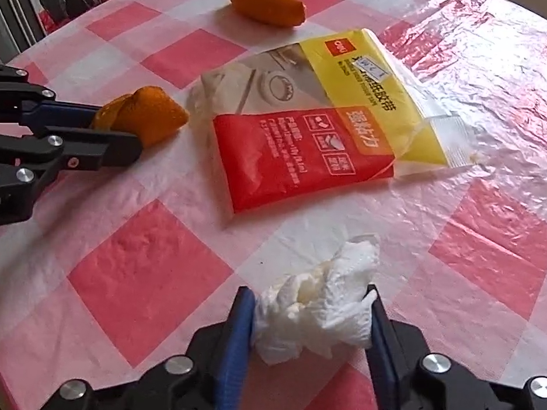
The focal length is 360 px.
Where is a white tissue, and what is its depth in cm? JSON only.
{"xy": [315, 309], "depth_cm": 9.9}
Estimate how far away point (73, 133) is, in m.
0.129
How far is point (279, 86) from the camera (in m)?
0.180
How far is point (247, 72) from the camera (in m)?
0.187
